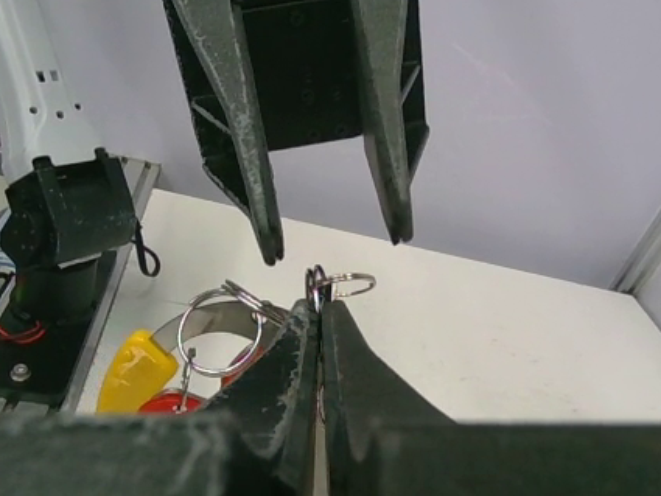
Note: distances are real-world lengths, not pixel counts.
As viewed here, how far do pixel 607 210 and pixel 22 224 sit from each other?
2.523 ft

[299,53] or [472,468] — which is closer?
[472,468]

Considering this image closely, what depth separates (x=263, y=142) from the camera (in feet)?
0.52

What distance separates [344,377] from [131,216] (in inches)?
15.97

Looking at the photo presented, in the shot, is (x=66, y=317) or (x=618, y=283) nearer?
(x=66, y=317)

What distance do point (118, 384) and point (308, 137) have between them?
0.349 feet

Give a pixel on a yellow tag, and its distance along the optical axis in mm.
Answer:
[134, 369], 163 mm

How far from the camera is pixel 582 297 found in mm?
844

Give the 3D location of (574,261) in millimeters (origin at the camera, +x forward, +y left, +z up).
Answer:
(926, -374, -21)

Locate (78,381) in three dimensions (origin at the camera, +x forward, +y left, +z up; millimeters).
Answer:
(470, 197, -104)

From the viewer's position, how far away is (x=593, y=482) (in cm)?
3.2

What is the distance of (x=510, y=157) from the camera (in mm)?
823

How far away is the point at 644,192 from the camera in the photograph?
2.840 feet

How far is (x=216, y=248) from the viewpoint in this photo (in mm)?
675

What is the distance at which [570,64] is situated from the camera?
0.76 m

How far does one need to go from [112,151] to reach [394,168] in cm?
69.9

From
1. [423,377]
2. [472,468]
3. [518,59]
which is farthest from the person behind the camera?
[518,59]

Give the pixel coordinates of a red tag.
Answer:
(164, 403)

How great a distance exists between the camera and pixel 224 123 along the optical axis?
0.20 metres
